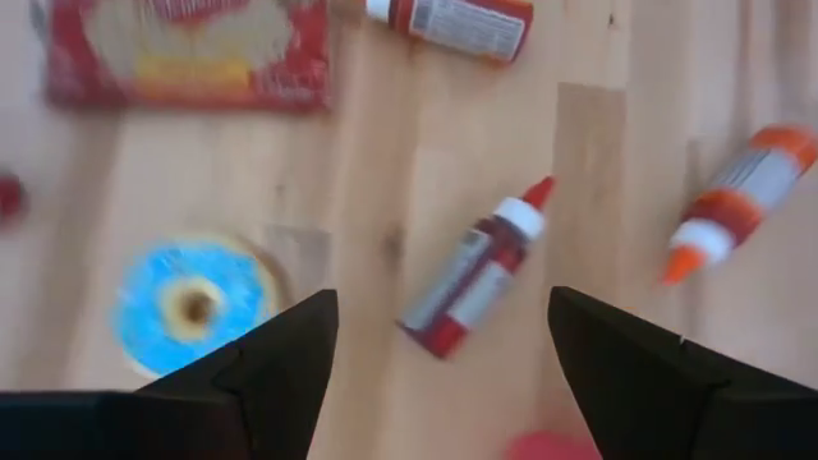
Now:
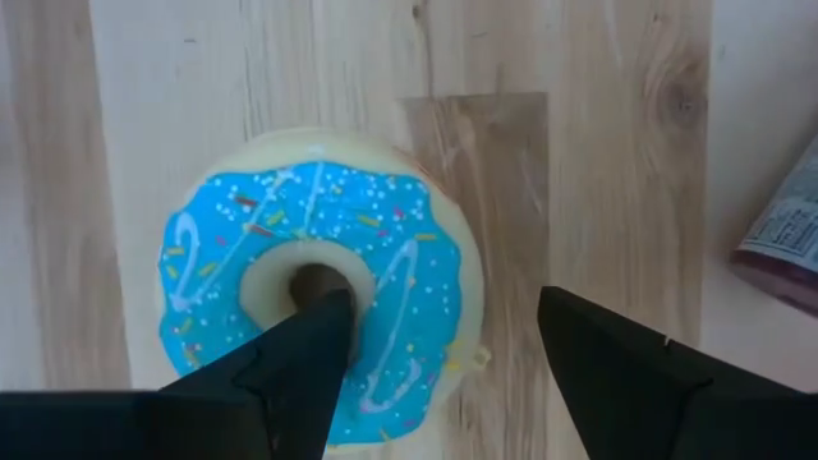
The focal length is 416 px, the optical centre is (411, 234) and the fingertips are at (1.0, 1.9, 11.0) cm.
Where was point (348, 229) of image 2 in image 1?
[218, 277]
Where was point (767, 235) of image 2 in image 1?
[412, 319]
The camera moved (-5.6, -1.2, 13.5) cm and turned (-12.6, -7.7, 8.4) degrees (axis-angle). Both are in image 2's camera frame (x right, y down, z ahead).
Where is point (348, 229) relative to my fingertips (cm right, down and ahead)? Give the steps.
Same point in image 1: (218, 277)
Lens distortion: small
With the camera's turn undone = (218, 277) rotated by (12.6, 7.7, -8.4) degrees = (284, 208)
Parallax in x = 284 - 348 = -64 px
Pixels from centre = 284 - 411 = -127 px
Depth = (focal length * move right - pixels from centre * move ahead) / parallax = (416 * (-5.6) - (-127) * 13.5) / (-64) = (-2329.6 - (-1714.5)) / (-64) = -615.1 / (-64) = 9.6 cm
Right of the camera = (x - centre x) * depth / focal length = (348 - 411) * 9.6 / 416 = -1.5 cm
Down from the camera = (y - centre y) * depth / focal length = (229 - 234) * 9.6 / 416 = -0.1 cm
From the fingertips = (right, down, depth) - fingertips = (-1.5, -0.1, 9.6) - (1.0, 1.9, 11.0) = (-2.5, -2.0, -1.4) cm
Would closing now pinch that exact spot? no
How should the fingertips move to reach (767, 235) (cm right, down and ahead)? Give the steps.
Same point in image 1: (412, 319)
Lens distortion: small
With the camera's turn undone = (412, 319) rotated by (12.6, 7.7, -8.4) degrees = (473, 222)
Parallax in x = 473 - 767 = -294 px
Pixels from centre = 473 - 411 = 62 px
Depth = (focal length * move right - pixels from centre * move ahead) / parallax = (416 * (-5.6) - 62 * 13.5) / (-294) = (-2329.6 - 837) / (-294) = -3166.6 / (-294) = 10.8 cm
Right of the camera: about 9.4 cm
Down from the camera: about 0.0 cm
From the fingertips = (right, down, depth) - fingertips = (9.4, 0.0, 10.8) - (1.0, 1.9, 11.0) = (8.4, -1.9, -0.2) cm
Would closing now pinch that exact spot? no
